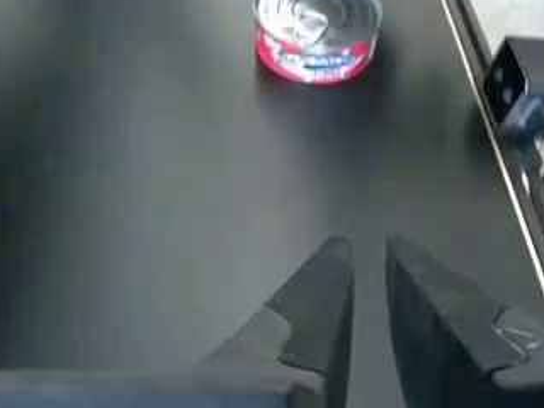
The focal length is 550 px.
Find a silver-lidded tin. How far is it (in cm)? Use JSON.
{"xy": [317, 2], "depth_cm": 36.7}
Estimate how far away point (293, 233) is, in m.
0.305
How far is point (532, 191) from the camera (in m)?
0.330
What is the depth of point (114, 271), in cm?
28.3
